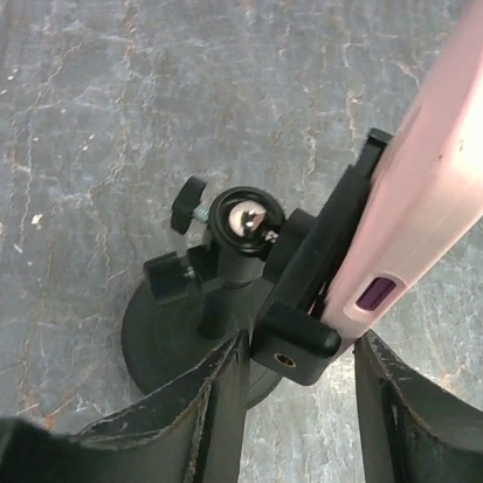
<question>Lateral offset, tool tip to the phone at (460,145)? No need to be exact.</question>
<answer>1 in right</answer>
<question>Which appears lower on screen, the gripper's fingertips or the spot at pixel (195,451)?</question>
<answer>the spot at pixel (195,451)</answer>
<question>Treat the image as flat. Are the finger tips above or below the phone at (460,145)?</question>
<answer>below</answer>
